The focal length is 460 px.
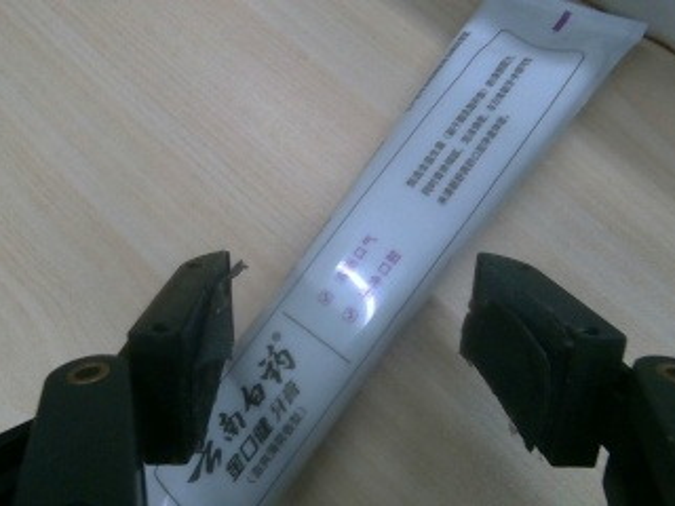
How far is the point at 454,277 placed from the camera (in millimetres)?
132

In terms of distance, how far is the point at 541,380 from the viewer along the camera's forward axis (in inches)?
2.89

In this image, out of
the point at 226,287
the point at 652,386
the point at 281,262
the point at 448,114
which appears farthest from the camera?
the point at 281,262

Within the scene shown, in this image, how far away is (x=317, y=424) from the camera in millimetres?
106

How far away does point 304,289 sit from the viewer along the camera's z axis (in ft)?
0.35

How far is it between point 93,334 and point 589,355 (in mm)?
125

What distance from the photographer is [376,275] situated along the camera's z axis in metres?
0.11

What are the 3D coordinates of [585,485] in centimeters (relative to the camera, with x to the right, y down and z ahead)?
(6.3, 6.0, 12.1)

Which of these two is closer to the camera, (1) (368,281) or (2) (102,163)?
(1) (368,281)

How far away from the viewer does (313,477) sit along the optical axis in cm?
12.3

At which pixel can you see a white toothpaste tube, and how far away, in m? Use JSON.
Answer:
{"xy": [412, 211], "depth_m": 0.107}

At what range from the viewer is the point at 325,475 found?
12.3 cm

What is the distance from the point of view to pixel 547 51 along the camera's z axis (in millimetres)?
120

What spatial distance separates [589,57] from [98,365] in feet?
0.44

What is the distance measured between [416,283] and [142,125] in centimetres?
10.0

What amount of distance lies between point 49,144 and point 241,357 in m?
0.10

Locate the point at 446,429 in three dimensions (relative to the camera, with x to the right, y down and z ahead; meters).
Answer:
(0.029, 0.047, 0.125)

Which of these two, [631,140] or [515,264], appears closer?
[515,264]
